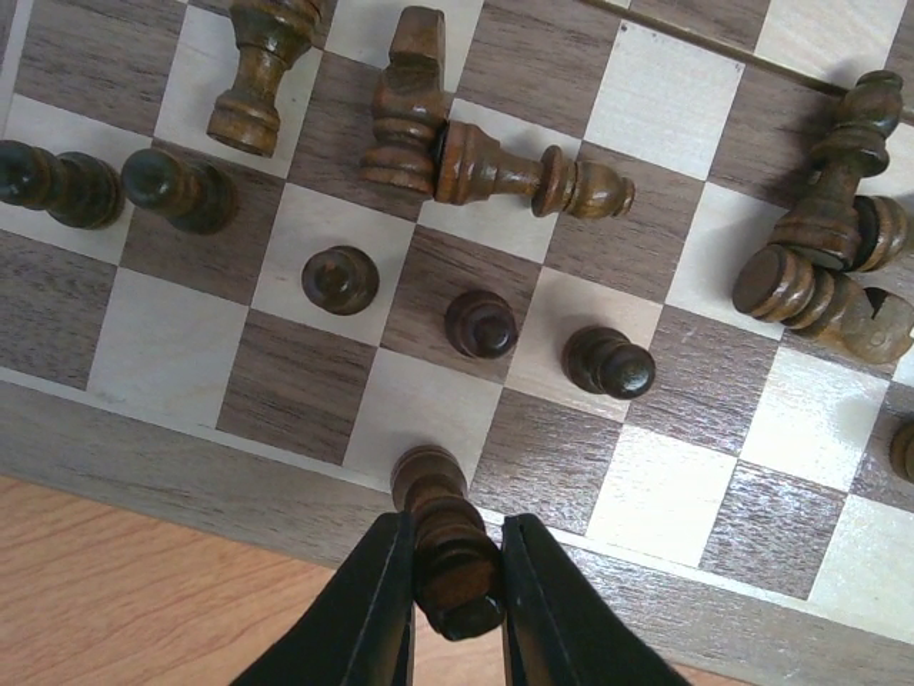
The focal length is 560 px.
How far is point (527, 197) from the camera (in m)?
0.13
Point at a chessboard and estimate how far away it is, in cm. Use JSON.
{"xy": [731, 506], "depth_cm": 13.8}
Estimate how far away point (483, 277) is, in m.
0.13
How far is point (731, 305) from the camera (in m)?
0.13
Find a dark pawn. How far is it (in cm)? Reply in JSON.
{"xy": [72, 185], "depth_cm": 10.9}
